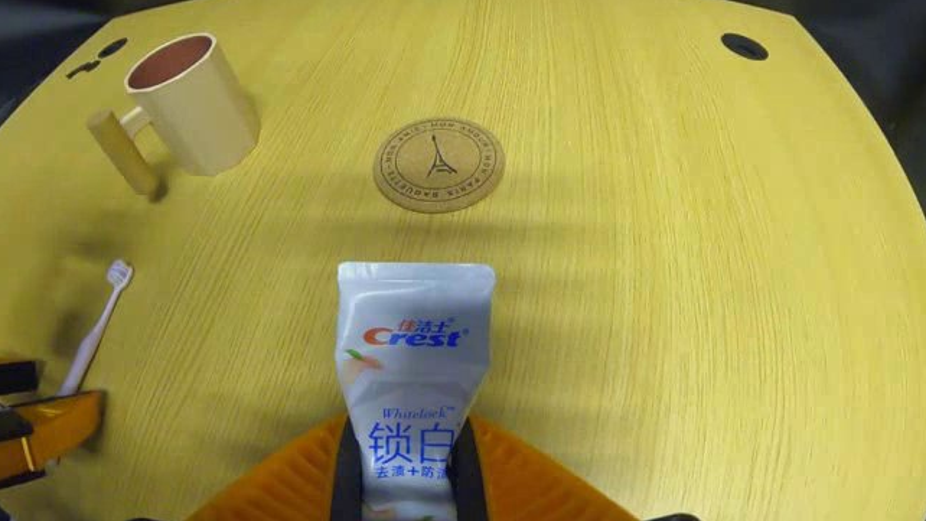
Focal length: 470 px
> If this photo were flipped top to bottom, which half would the cup appear in, right or left?
A: right B: left
B: left
> A shout from the camera bounces off each object. Which of the toothpaste tube or the cup sends its echo back quicker?
A: the toothpaste tube B: the cup
A: the toothpaste tube
> To drag the cup away from the toothpaste tube, should I pull it rightward in the picture?
A: no B: yes
A: no
> Discarding the one that sits lower in the picture, which of the toothpaste tube or the cup is kept?
A: the cup B: the toothpaste tube
A: the cup
